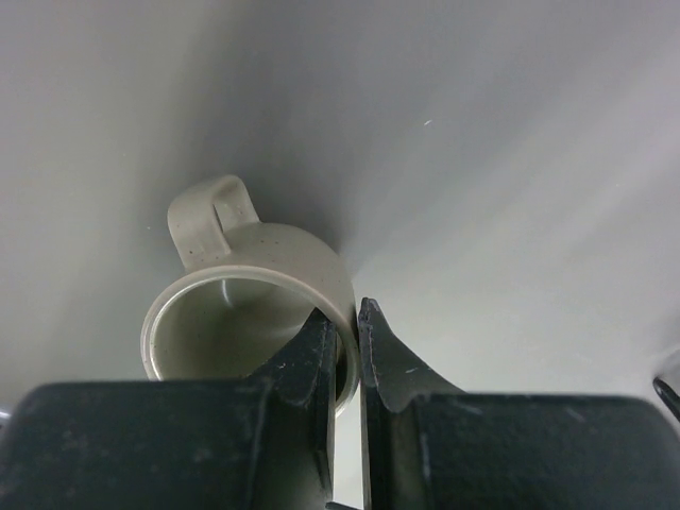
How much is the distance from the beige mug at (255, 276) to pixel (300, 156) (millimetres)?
approx. 51 mm
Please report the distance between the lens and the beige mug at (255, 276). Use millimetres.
approx. 115 mm
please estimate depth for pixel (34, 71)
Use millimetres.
approx. 126 mm
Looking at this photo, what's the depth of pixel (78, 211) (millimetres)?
approx. 152 mm
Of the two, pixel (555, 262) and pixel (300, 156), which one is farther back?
pixel (555, 262)
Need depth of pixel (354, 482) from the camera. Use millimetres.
approx. 268 mm
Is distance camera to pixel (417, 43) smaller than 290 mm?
yes
